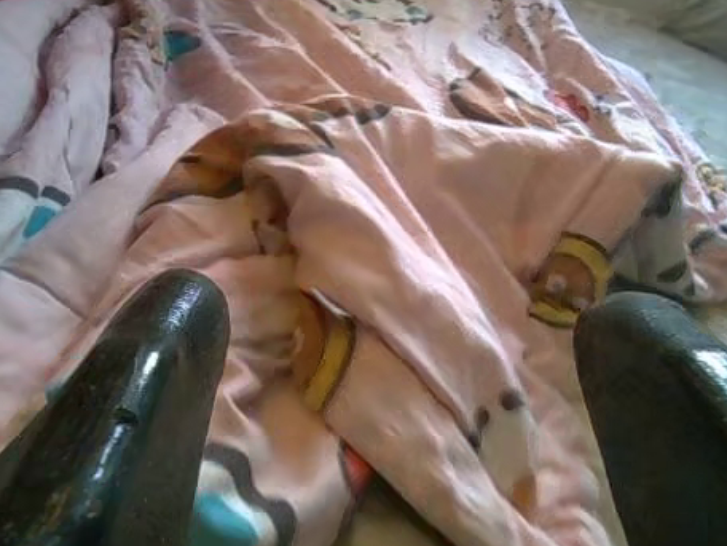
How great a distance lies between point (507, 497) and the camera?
30.2cm

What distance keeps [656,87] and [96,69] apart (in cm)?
94.5

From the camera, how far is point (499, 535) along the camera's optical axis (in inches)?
10.77

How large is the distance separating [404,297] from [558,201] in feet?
0.563

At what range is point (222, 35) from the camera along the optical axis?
24.66 inches

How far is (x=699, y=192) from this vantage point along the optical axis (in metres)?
0.685

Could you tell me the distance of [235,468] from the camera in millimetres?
241

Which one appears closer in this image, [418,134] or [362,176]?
[362,176]

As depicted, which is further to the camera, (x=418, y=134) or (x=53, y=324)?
(x=418, y=134)

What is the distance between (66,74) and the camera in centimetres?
41.4

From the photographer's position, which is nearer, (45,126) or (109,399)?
(109,399)

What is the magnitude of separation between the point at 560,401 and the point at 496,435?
0.259 feet

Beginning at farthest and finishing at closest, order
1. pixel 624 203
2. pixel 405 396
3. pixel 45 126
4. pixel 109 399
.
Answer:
pixel 624 203, pixel 45 126, pixel 405 396, pixel 109 399

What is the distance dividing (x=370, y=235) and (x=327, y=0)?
616 mm

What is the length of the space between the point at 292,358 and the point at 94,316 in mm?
91

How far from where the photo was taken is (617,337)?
0.297 feet

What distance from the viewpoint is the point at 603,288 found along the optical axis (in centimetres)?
41.5

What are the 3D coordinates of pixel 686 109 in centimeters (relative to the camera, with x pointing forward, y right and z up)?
(102.8, 51.6, 26.2)

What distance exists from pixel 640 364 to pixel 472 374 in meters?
0.228

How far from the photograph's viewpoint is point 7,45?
0.391 meters

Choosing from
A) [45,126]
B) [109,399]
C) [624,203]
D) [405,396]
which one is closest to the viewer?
[109,399]

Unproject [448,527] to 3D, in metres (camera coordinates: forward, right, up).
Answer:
(0.270, 0.036, -0.108)

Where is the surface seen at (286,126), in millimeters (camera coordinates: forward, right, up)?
(360, -44, 82)
